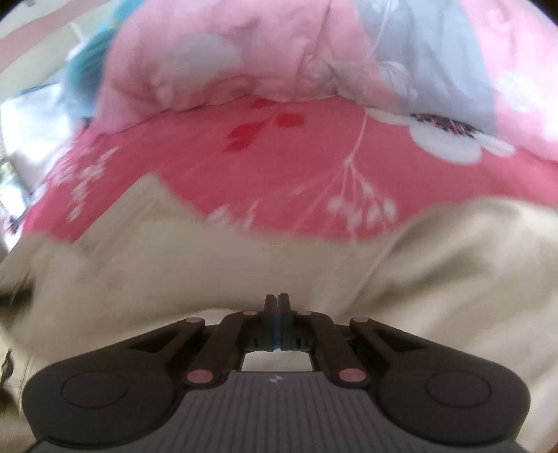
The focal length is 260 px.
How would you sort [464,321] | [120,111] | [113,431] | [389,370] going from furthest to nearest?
[120,111]
[464,321]
[389,370]
[113,431]

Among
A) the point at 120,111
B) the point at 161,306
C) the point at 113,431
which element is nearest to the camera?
the point at 113,431

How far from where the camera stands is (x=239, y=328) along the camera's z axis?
0.278 feet

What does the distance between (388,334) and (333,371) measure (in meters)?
0.028

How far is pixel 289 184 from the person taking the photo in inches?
10.68

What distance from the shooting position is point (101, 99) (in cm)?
35.1

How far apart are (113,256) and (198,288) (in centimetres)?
11.8

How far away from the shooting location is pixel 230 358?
0.069 metres

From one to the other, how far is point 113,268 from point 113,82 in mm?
356

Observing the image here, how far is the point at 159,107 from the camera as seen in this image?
0.407 meters

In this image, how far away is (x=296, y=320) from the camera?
99 millimetres

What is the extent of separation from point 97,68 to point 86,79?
4.0cm

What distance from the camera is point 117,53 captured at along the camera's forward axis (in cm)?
27.5

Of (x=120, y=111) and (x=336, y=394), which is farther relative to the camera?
(x=120, y=111)

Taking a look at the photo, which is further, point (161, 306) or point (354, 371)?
point (161, 306)

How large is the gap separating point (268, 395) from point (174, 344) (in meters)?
0.035

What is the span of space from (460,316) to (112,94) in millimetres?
585

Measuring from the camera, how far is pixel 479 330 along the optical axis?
121mm

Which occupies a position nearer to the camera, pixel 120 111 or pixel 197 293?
pixel 197 293

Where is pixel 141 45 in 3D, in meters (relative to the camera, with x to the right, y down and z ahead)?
(-0.215, -0.312, 0.271)

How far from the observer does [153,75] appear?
327 mm

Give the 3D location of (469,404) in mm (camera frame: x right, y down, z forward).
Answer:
(46, 38, 39)

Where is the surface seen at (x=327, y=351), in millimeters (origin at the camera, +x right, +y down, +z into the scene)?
(15, 32, 71)
